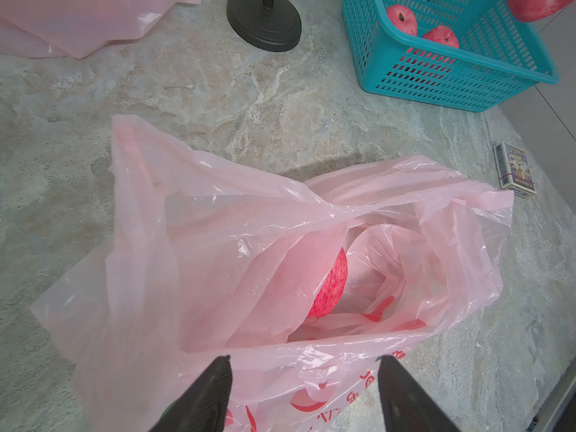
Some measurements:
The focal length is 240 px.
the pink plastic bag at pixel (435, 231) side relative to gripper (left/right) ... right
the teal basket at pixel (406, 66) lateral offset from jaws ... 138 millimeters to the right
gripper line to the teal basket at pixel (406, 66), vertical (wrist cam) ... 120 millimeters up
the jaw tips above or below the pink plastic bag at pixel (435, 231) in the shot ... below
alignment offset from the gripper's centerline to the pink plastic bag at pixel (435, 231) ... 122 millimeters to the right and 23 millimeters down
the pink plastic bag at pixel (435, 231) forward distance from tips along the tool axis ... 142 millimeters
